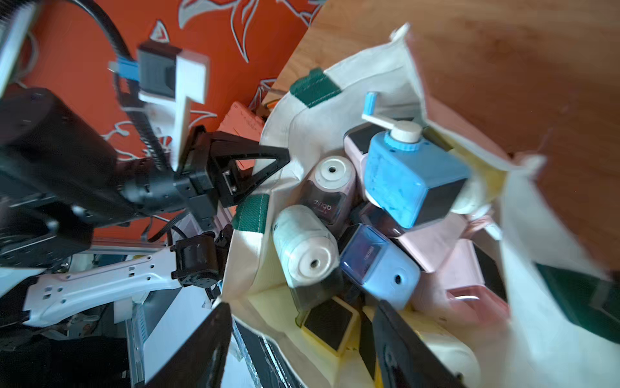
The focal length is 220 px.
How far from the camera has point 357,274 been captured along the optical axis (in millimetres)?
222

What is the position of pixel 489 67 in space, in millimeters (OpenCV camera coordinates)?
(278, -172, 324)

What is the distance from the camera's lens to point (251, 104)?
2.174 feet

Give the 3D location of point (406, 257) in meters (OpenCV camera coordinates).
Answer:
(0.106, 0.065, 0.225)

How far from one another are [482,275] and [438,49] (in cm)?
35.2

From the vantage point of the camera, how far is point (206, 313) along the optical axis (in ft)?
1.818

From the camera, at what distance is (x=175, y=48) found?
0.167 m

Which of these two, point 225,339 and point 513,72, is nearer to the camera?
point 225,339

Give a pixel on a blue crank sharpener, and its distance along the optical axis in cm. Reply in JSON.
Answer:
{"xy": [406, 178], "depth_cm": 18.2}

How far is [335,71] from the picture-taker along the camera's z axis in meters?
0.187

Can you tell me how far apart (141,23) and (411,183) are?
0.590 meters

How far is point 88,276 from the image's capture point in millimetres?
364

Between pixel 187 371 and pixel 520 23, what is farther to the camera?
pixel 520 23

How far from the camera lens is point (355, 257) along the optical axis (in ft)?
0.745

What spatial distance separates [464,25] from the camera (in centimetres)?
35.9

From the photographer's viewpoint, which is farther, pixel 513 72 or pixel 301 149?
pixel 513 72

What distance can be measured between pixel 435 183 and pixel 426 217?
0.114 feet

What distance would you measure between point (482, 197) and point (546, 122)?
0.188m
